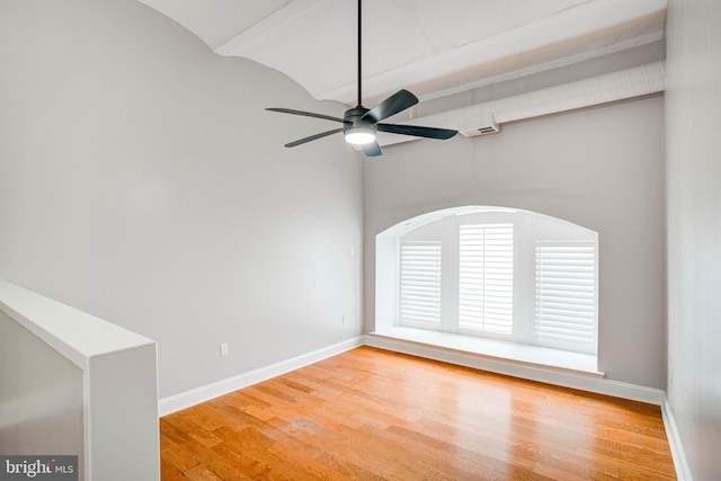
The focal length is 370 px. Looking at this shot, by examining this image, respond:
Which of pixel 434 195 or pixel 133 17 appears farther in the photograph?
pixel 434 195

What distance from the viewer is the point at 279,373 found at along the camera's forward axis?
4258 mm

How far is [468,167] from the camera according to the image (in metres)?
4.55

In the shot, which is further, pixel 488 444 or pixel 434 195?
pixel 434 195

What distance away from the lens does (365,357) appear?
4902mm

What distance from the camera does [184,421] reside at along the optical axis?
3135 millimetres

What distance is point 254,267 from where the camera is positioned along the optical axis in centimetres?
401

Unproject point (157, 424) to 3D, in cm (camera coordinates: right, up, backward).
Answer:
(-59, -53, -108)

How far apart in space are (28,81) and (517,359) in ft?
16.4

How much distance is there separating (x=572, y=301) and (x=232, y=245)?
3910mm

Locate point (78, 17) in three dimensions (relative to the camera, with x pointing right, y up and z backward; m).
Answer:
(-2.13, 1.69, -2.82)

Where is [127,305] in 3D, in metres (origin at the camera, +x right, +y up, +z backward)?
(-1.90, -0.53, -3.05)

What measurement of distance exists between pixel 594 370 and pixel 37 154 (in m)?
5.17

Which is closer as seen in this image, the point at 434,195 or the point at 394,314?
the point at 434,195

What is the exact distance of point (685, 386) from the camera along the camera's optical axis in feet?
7.63

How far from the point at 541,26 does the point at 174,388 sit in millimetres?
4531

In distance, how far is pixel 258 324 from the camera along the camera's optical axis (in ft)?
13.3

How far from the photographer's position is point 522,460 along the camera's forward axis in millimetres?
2562

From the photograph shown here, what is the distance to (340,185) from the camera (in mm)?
5121

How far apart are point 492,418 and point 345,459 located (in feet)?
4.46

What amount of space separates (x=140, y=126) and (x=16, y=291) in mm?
1556

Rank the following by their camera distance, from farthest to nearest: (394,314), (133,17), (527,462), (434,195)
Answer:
(394,314), (434,195), (133,17), (527,462)

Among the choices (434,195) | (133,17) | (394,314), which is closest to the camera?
(133,17)
